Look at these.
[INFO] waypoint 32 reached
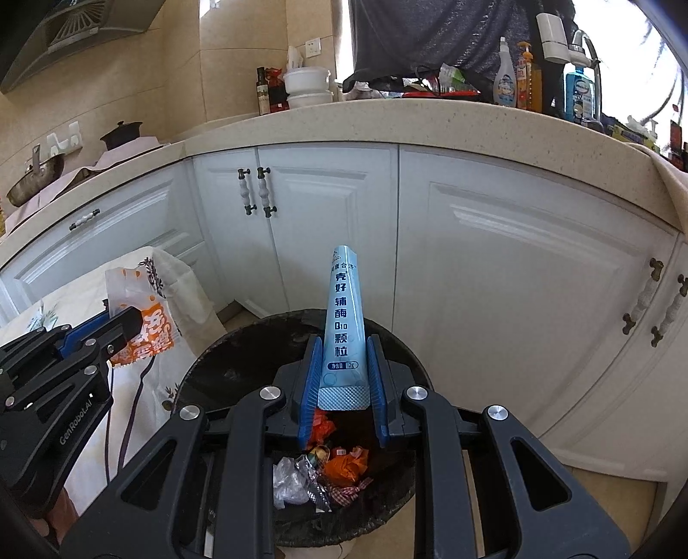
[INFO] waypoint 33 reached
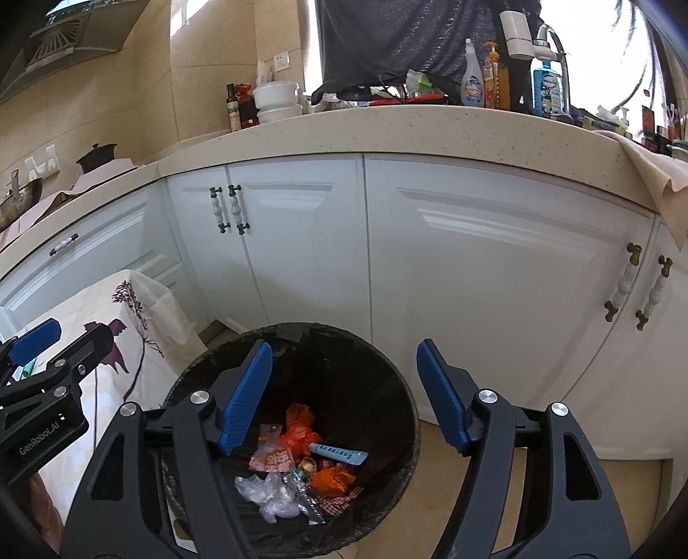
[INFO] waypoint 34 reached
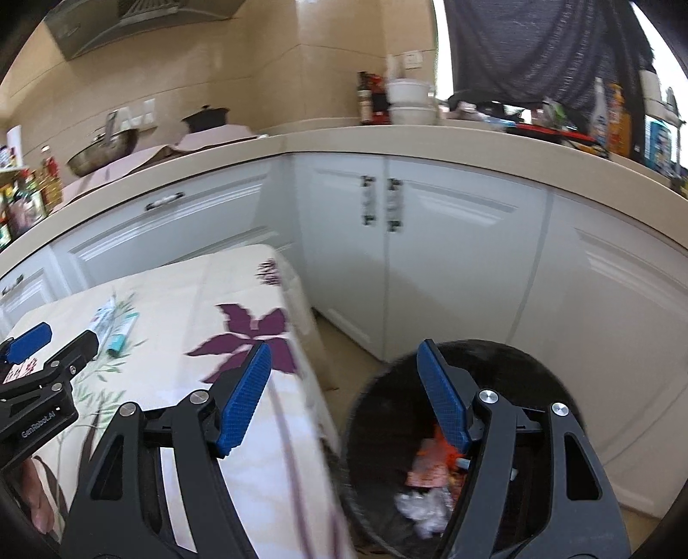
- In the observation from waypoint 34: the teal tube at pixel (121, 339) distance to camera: 224 mm
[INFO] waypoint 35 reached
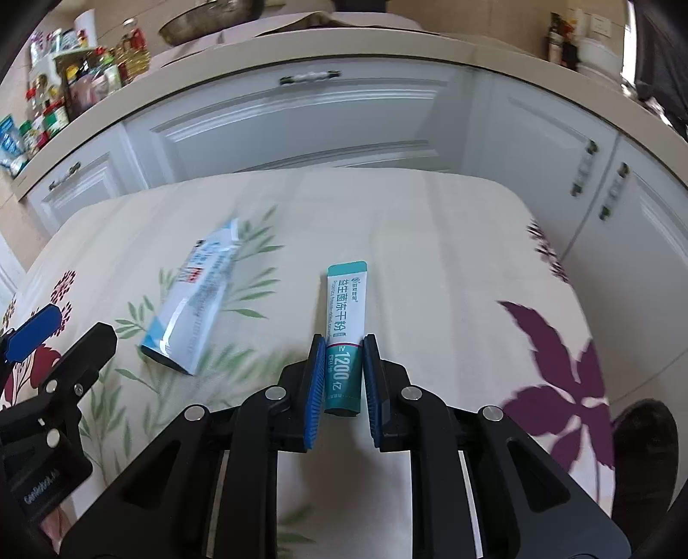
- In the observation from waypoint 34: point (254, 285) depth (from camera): 320 mm
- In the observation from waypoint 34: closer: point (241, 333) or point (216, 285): point (241, 333)
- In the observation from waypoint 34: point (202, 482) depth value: 41 mm
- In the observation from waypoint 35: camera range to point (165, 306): 121 mm
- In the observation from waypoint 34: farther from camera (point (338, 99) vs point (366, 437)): point (338, 99)
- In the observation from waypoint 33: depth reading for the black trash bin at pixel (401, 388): 239 mm
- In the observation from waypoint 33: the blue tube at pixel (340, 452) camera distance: 277 mm
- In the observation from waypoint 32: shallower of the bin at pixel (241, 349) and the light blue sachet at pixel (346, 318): the light blue sachet
